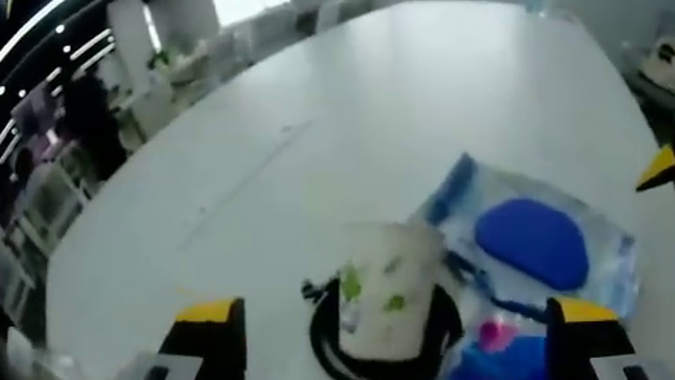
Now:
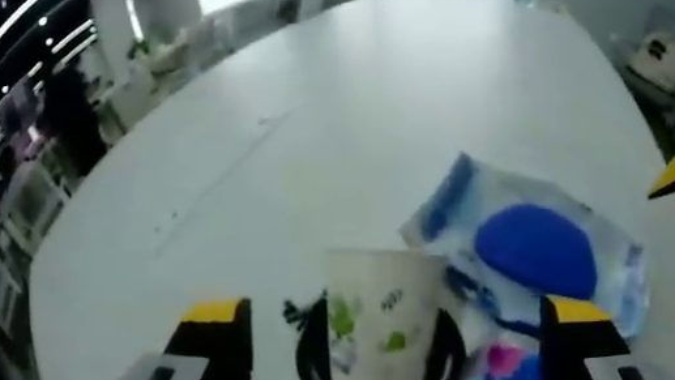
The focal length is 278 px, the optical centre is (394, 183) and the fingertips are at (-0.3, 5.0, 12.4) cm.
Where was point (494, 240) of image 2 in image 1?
[492, 230]
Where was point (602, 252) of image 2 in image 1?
[594, 242]
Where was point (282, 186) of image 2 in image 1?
[303, 186]
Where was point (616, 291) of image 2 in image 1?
[607, 279]
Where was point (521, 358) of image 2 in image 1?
[514, 335]
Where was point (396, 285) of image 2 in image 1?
[400, 253]
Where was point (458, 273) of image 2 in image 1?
[458, 257]
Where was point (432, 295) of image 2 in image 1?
[431, 265]
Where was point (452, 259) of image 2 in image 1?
[452, 245]
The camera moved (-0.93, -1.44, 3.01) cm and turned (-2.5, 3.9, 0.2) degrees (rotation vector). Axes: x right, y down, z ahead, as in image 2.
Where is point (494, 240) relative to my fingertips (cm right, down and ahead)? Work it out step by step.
Match in image 1: (492, 230)
Lens distortion: small
Without the rotation = (492, 230) rotated by (2.5, -3.9, -0.2) degrees = (471, 216)
Parallax in y = 216 − 240 = -24 px
Pixels from centre = 216 − 183 = 33 px
Depth = (focal length × move down − pixels from centre × move ahead) / parallax = (278 × (-1.44) − 33 × 3.01) / (-24) = (-400.32 − 99.33) / (-24) = -499.65 / (-24) = 20.8 cm
Right of the camera ≈ 8.0 cm
Down from the camera ≈ 4.6 cm
From the fingertips = (right, down, depth) − fingertips = (8.0, 4.6, 20.8) − (-0.3, 5.0, 12.4) = (8.3, -0.4, 8.4) cm
Is that point where the fingertips would close? no
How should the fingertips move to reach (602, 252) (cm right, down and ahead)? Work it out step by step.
Match in image 1: (594, 242)
Lens distortion: too large to triangulate
Estimated depth ≈ 18.2 cm
Right of the camera ≈ 17.7 cm
Down from the camera ≈ 5.9 cm
From the fingertips = (right, down, depth) − fingertips = (17.7, 5.9, 18.2) − (-0.3, 5.0, 12.4) = (18.0, 0.9, 5.8) cm
Is that point where the fingertips would close? no
